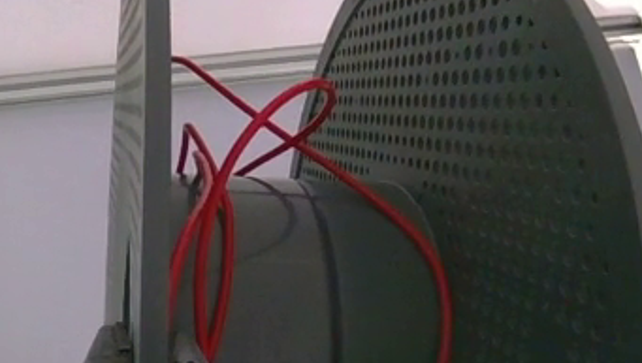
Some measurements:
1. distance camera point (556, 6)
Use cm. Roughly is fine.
16 cm
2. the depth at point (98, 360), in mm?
119 mm
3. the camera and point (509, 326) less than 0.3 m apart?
Yes
